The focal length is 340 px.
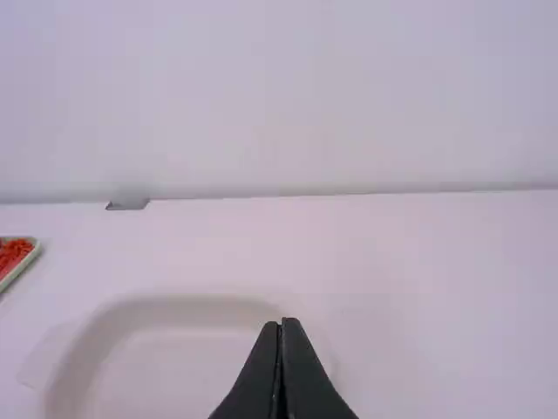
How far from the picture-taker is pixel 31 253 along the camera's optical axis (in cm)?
43.4

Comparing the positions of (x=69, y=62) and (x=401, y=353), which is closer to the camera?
(x=401, y=353)

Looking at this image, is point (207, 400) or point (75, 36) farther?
point (75, 36)

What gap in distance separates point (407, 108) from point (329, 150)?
0.138 meters

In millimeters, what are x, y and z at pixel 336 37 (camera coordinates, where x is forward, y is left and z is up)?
(488, -80, 252)

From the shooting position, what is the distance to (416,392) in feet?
0.922

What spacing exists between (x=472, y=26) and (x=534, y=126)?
20.2 cm

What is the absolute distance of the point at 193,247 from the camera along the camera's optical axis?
460 mm

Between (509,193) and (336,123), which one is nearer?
(336,123)

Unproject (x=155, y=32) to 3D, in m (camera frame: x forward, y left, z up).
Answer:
(0.479, 0.176, 0.255)

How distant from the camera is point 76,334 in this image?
28.5 centimetres

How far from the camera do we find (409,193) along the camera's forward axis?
1.994 ft

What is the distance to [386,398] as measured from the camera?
0.277 m

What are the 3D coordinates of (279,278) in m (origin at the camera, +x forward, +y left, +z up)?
(0.405, 0.001, -0.076)

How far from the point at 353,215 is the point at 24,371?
16.73 inches

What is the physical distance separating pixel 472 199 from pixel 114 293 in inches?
21.70

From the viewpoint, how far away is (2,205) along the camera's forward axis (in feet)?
1.869

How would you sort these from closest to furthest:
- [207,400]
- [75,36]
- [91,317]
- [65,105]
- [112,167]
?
[207,400]
[91,317]
[75,36]
[65,105]
[112,167]

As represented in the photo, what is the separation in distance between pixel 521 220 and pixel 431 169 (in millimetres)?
156

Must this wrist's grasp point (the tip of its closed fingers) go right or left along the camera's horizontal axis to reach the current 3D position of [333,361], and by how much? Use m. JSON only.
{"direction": "right", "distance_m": 0.047}

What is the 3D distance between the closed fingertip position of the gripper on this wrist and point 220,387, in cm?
22.7

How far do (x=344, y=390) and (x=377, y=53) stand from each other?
0.448 metres

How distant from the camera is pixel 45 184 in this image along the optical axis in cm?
58.2

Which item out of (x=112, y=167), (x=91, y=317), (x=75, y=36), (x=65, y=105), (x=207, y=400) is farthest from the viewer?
(x=112, y=167)

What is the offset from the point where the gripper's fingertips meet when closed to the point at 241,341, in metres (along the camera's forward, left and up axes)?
(0.229, 0.037, -0.087)

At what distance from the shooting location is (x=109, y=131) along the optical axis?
1.782 feet

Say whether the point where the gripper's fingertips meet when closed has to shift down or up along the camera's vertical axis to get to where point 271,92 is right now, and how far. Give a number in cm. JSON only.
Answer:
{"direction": "up", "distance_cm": 22.0}
